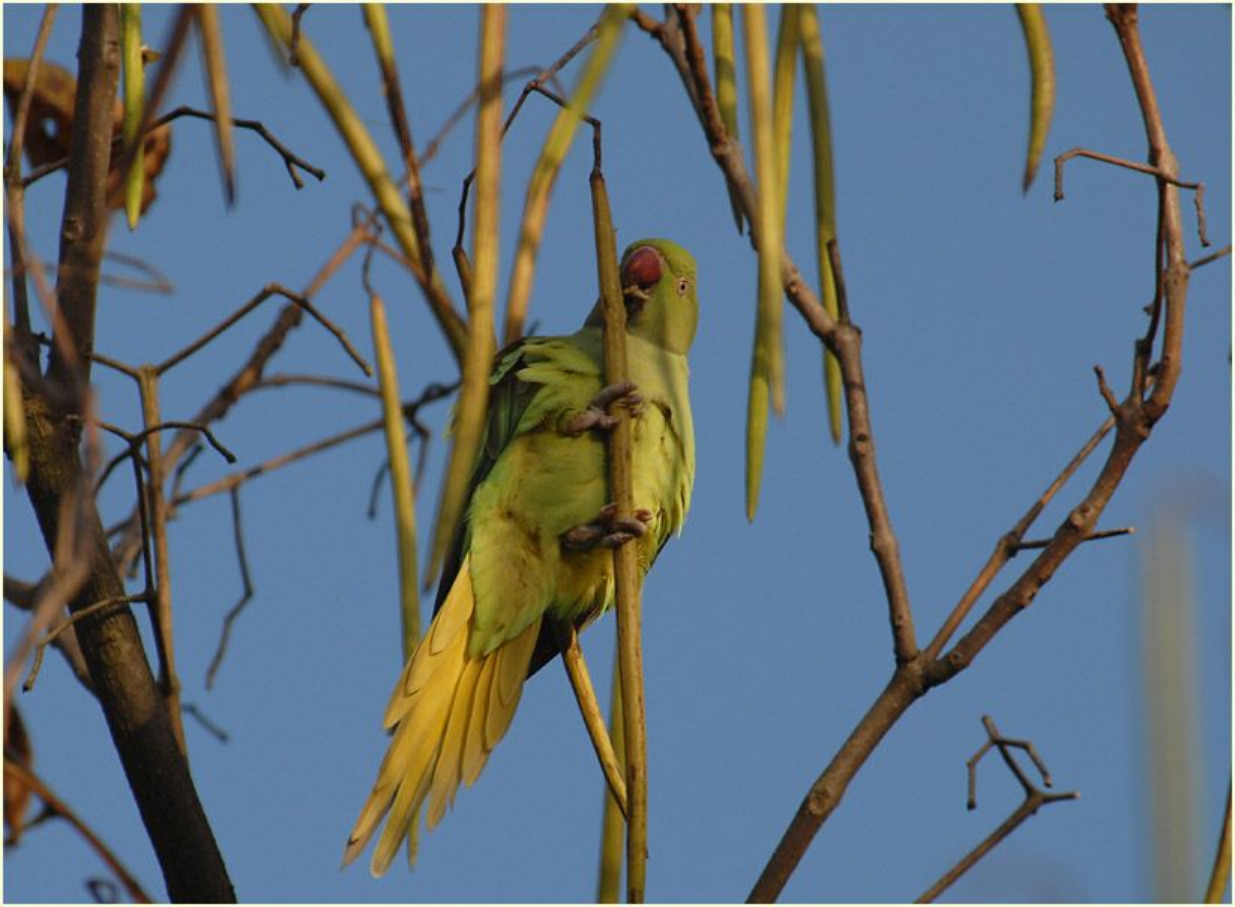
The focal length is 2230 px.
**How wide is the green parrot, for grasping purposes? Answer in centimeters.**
Roughly 8.4 cm.

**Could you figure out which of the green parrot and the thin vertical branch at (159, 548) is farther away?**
The green parrot.

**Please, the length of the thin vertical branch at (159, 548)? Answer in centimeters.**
Roughly 14.5 cm.

